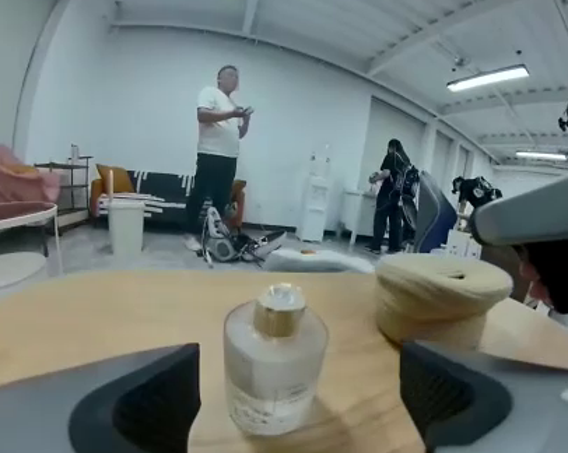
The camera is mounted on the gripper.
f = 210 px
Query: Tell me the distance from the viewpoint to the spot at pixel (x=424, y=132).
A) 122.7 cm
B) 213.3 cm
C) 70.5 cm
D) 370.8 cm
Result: D
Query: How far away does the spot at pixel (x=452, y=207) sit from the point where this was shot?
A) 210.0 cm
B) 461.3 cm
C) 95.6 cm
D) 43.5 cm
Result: C
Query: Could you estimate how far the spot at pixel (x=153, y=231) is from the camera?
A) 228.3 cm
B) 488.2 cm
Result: A
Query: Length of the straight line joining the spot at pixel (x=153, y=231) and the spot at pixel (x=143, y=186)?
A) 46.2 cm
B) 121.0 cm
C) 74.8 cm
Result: C
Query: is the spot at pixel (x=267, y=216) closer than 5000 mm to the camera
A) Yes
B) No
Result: A
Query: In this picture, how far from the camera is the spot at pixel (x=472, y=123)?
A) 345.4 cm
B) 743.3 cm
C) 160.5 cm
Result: A
